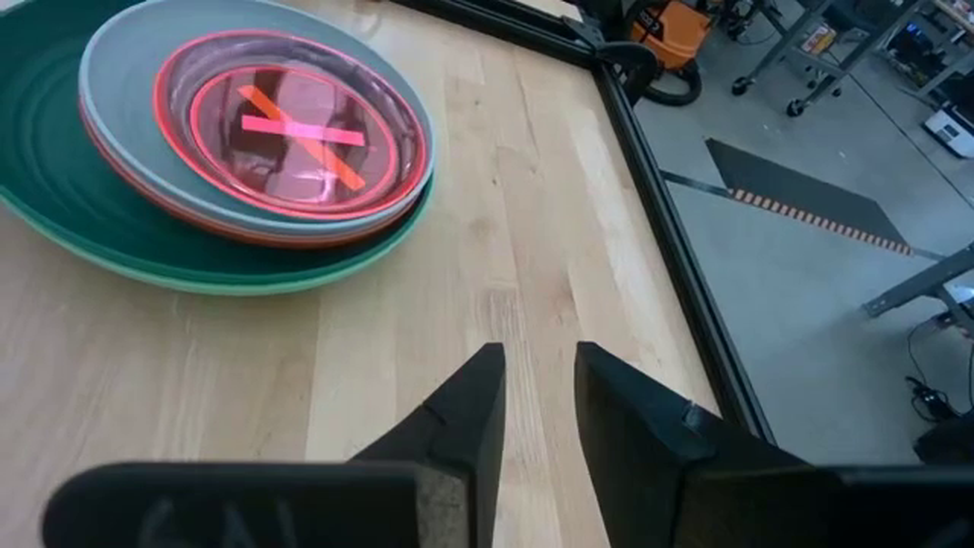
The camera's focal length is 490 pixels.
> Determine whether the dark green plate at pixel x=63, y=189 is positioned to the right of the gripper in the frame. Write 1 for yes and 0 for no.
0
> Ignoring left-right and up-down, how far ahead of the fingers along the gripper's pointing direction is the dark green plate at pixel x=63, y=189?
14.5 centimetres
